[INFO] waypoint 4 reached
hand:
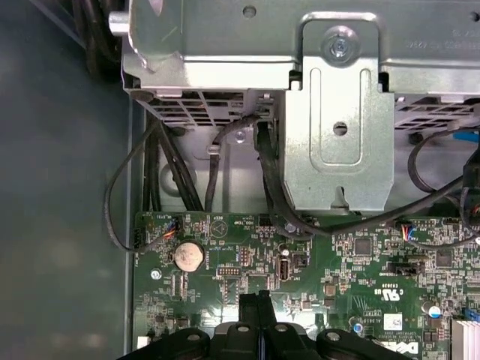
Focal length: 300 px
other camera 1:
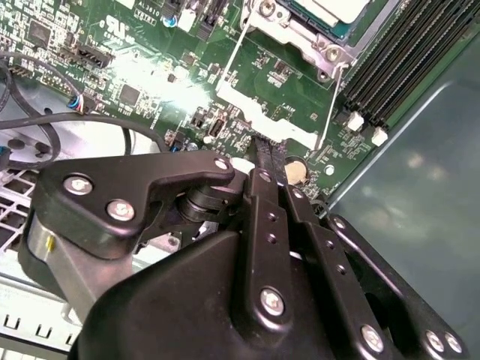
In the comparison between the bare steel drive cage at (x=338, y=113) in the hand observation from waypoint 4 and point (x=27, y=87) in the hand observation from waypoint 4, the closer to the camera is point (x=27, y=87) in the hand observation from waypoint 4.
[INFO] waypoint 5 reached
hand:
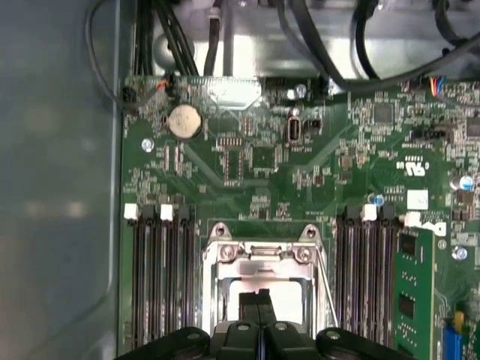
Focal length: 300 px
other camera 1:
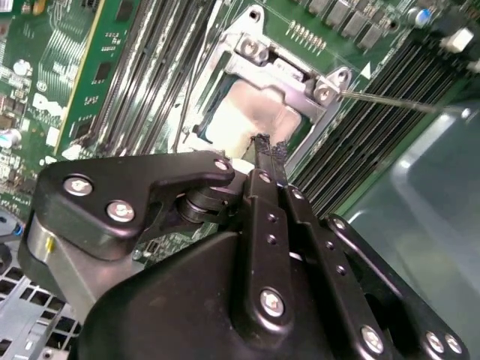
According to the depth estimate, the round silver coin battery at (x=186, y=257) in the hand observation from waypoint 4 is 8.1 in from the camera.
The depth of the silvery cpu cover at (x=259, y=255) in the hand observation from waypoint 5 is 7.0 in.
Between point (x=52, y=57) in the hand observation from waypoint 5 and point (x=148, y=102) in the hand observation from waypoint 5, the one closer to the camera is point (x=52, y=57) in the hand observation from waypoint 5.
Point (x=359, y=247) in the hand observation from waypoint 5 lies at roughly 7.1 in from the camera.
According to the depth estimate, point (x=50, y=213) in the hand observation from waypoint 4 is 4.7 in from the camera.
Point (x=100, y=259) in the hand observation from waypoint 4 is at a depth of 6.6 in.
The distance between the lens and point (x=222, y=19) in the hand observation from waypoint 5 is 7.9 in.
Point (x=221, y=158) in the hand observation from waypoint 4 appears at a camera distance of 8.9 in.
